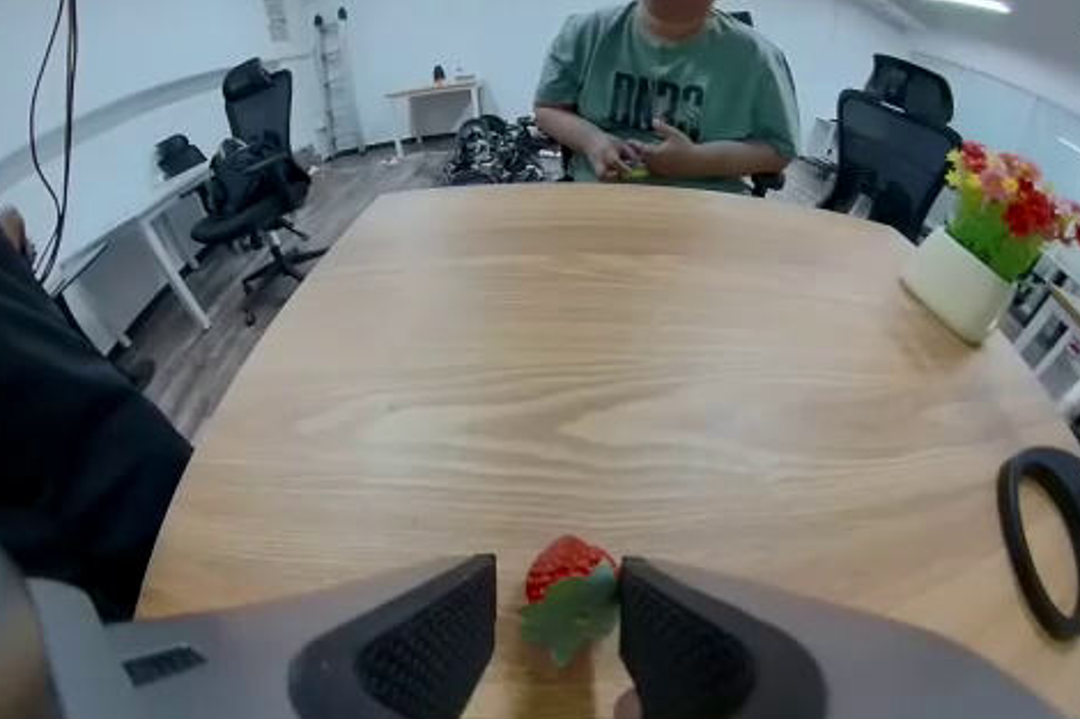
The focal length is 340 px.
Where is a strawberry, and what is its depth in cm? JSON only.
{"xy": [566, 559], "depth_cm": 9.8}
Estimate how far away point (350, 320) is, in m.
0.224
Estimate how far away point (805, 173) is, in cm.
345.5
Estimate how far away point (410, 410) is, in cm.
17.6
